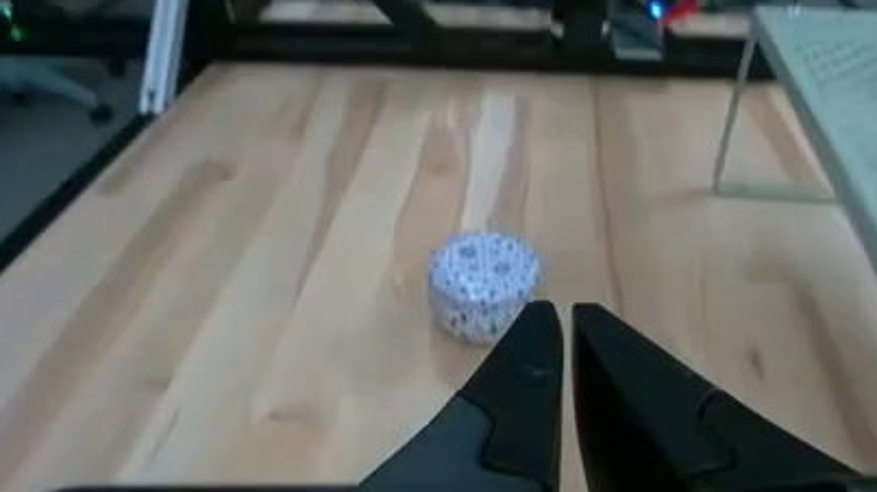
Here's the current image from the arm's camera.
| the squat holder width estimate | 2.2 inches |
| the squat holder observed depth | 14.3 inches |
